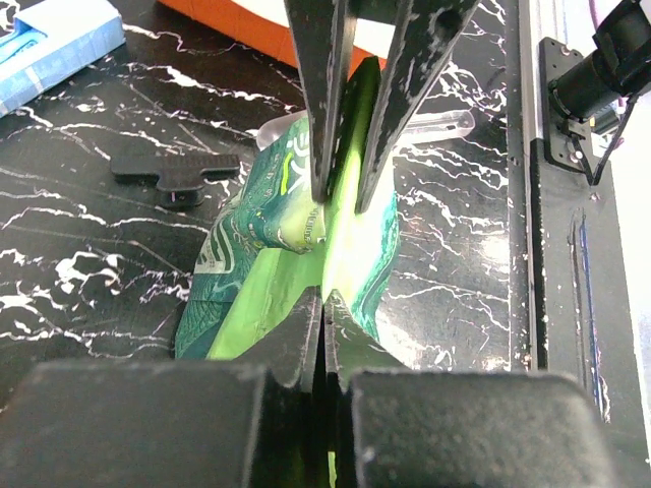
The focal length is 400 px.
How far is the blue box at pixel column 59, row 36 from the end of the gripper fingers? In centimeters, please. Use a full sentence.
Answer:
Measured from the fingertips, the blue box at pixel column 59, row 36 is 30.7 centimetres away.
